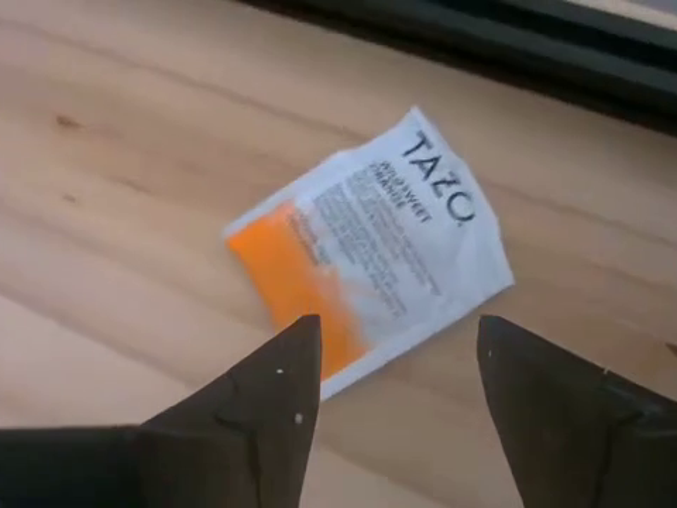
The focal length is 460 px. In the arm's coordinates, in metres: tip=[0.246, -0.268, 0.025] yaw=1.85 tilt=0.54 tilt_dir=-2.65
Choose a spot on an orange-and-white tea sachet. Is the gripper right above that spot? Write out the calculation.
Orange-and-white tea sachet: pixel (366, 268)
Where the gripper would land: (410, 334)
Error right in the picture ≈ -0.015 m
Error up in the picture ≈ 0.021 m
Picture right, in the arm's axes = (cos(yaw), sin(yaw)) = (cos(1.85), sin(1.85)) = (-0.276, 0.961)
Picture up, in the arm's axes = (-sin(yaw), cos(yaw)) = (-0.961, -0.276)
Move = error right * picture right + error up * picture up = -0.015 * (-0.276, 0.961) + 0.021 * (-0.961, -0.276) = (-0.016, -0.020) m
Target = tip + move = (0.246, -0.268) + (-0.016, -0.020) = (0.230, -0.288) m
Distance to move = sqrt((-0.016)^2 + (-0.020)^2) = 0.026 m
Lined up (within 0.02 m)? 0.026 >= 0.02, so no
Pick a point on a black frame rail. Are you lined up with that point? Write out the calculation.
Black frame rail: pixel (591, 57)
Where the gripper would land: (410, 334)
Error right in the picture ≈ 0.055 m
Error up in the picture ≈ 0.081 m
Picture right, in the arm's axes = (cos(yaw), sin(yaw)) = (cos(1.85), sin(1.85)) = (-0.276, 0.961)
Picture up, in the arm's axes = (-sin(yaw), cos(yaw)) = (-0.961, -0.276)
Move = error right * picture right + error up * picture up = 0.055 * (-0.276, 0.961) + 0.081 * (-0.961, -0.276) = (-0.093, 0.030) m
Target = tip + move = (0.246, -0.268) + (-0.093, 0.030) = (0.153, -0.238) m
Distance to move = sqrt((-0.093)^2 + 0.030^2) = 0.098 m
Lined up (within 0.02 m)? 0.098 >= 0.02, so no
